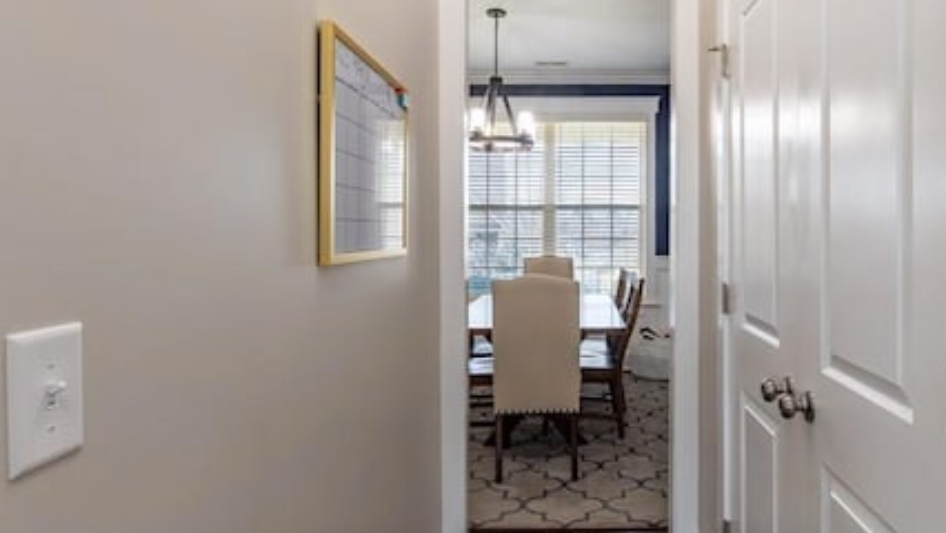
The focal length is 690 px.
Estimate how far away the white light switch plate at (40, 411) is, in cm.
62.3
